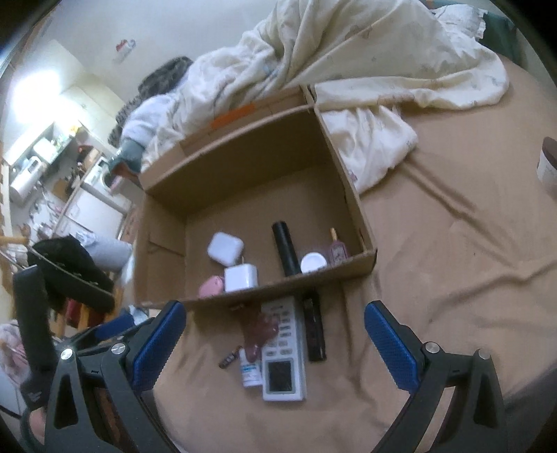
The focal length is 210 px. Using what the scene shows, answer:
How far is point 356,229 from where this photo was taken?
231 mm

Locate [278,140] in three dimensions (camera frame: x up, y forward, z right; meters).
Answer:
(0.129, 0.254, 0.002)

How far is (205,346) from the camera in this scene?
27.1cm

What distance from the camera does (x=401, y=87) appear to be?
26.8 centimetres

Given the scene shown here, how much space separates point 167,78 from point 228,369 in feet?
3.460

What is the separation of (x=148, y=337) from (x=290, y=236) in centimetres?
21.7

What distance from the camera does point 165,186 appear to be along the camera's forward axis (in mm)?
288

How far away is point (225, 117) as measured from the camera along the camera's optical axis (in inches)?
14.84

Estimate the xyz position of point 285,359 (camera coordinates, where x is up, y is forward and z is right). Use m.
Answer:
(-0.123, 0.201, 0.009)

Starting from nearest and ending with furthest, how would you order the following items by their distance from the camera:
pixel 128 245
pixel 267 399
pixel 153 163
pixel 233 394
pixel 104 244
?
pixel 267 399
pixel 233 394
pixel 153 163
pixel 104 244
pixel 128 245

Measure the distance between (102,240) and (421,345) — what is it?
7.093 ft

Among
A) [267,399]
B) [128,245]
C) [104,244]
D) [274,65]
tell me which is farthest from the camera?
[128,245]

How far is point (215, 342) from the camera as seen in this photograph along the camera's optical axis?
0.267 m

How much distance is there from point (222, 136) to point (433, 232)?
409 millimetres

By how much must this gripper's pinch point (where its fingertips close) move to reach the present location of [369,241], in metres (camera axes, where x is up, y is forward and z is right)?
(0.037, 0.017, 0.066)

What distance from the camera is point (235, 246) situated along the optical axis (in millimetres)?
294

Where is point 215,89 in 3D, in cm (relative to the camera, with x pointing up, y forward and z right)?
(33.1, 36.5, -13.3)

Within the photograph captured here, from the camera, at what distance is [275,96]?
34.4 cm

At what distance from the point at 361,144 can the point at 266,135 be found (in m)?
0.142

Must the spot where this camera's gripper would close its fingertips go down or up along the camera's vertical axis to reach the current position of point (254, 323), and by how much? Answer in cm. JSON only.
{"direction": "down", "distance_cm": 5.8}

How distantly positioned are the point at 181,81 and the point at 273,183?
836 millimetres

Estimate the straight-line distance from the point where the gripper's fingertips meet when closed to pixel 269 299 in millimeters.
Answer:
125

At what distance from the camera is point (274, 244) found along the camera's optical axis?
0.939 feet

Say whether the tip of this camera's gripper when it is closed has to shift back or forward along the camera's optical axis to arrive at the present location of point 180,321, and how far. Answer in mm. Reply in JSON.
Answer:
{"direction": "back", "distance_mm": 30}

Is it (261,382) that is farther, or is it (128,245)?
(128,245)

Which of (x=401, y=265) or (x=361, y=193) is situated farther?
(x=361, y=193)

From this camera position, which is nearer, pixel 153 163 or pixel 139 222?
pixel 139 222
